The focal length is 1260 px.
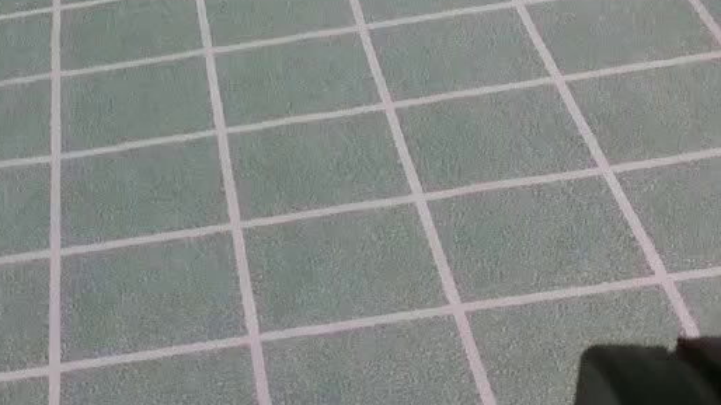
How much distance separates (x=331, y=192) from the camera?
339 mm

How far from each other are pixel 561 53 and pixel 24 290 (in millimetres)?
168

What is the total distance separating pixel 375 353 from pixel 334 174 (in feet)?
0.21

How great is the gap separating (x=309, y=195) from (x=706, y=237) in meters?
0.10

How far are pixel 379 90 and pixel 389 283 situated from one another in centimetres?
7.7

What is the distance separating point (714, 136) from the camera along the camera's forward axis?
345 millimetres

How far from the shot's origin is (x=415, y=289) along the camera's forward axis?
31.1 cm

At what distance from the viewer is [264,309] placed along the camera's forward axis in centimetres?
31.0

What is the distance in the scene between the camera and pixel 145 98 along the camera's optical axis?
1.240 ft

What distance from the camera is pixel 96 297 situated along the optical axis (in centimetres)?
31.7

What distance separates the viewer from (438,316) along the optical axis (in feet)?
1.00

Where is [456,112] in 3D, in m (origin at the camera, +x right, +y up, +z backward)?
(0.027, 0.025, -0.360)

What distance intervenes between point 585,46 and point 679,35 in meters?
0.03

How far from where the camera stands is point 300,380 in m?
0.29

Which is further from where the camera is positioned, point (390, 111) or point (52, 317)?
point (390, 111)

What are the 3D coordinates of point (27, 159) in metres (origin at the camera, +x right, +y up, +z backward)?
(-0.097, 0.012, -0.361)

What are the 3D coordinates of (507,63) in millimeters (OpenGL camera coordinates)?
(42, 41, -375)

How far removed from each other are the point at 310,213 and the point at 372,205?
1.6 centimetres

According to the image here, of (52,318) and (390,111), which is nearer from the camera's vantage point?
(52,318)

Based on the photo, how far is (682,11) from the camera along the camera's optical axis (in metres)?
0.39
